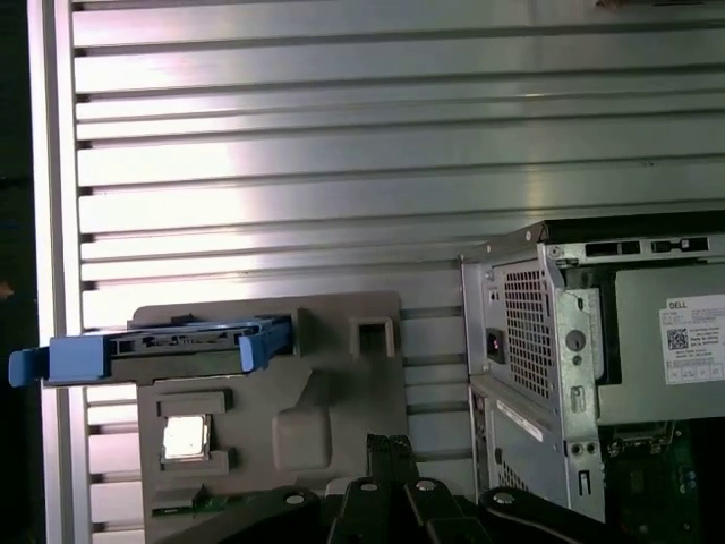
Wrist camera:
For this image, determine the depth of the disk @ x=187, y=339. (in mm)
~219 millimetres
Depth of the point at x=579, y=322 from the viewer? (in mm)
~204 millimetres
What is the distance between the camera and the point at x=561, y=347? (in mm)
~203 millimetres
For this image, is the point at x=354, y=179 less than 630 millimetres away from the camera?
yes
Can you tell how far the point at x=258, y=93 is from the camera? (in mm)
~378 millimetres
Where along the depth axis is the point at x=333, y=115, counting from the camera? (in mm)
~378 millimetres
